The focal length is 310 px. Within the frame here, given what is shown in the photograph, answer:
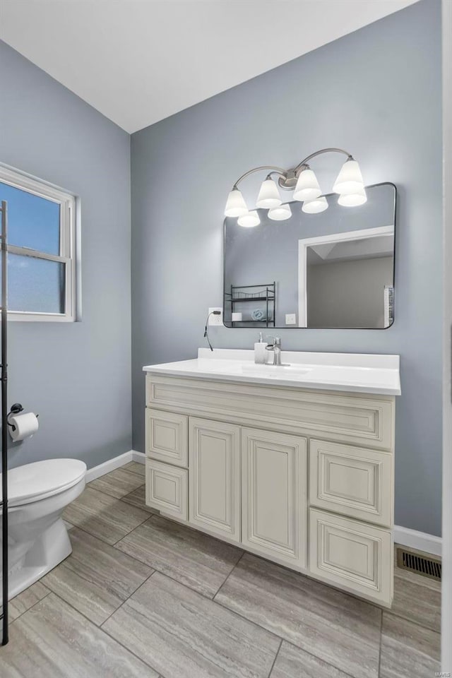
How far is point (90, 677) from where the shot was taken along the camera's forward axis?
99 cm

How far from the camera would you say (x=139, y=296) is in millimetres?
2533

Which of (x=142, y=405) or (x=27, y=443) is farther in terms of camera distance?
(x=142, y=405)

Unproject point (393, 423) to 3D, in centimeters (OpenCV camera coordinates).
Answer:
(60, 30, 111)

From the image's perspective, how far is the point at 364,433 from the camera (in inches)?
45.5

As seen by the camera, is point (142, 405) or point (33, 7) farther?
point (142, 405)

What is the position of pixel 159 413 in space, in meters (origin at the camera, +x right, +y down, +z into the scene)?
(-0.36, 0.40, 1.67)

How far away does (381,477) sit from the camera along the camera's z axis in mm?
1130

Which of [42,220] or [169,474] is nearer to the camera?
[169,474]

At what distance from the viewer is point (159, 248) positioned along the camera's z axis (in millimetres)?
2406

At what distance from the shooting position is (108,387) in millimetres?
2383

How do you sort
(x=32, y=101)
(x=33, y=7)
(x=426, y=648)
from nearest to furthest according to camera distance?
(x=426, y=648) → (x=33, y=7) → (x=32, y=101)

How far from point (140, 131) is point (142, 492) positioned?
8.92ft

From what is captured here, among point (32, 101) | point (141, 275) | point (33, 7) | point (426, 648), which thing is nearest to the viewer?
point (426, 648)

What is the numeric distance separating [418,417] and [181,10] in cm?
238

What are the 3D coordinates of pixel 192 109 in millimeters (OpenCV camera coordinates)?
(-239, -1639, 2223)

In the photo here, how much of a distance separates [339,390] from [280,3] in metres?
1.91

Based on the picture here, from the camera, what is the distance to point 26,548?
1.38 meters

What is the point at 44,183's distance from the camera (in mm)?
1948

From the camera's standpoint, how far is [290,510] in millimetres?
1311

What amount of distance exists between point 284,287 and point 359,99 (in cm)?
106

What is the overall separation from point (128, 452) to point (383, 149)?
2676 mm

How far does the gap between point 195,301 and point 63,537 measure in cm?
155
